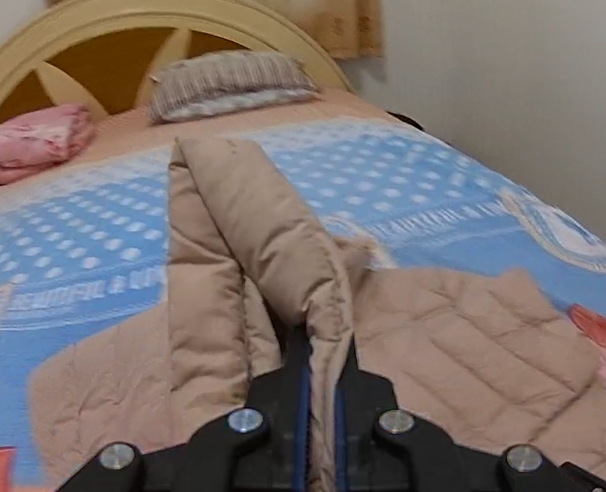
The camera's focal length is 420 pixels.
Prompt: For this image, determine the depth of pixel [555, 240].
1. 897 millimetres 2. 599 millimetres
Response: 2

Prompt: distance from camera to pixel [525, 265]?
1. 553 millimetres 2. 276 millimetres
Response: 1

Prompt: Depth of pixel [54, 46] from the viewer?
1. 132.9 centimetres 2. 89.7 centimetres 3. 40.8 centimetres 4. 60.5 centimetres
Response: 1

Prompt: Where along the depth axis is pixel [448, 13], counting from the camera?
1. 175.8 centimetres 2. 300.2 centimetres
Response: 1

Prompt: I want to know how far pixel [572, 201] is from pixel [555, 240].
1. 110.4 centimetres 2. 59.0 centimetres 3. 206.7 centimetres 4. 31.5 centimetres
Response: 1

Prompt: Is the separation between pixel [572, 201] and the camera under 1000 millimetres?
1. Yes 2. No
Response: 2

